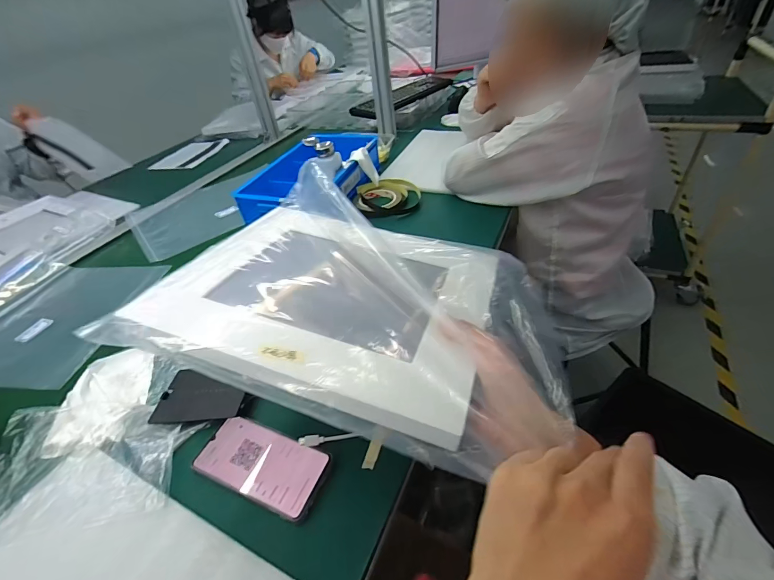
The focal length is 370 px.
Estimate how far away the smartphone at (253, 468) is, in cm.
40.1
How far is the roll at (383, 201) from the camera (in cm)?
83.0
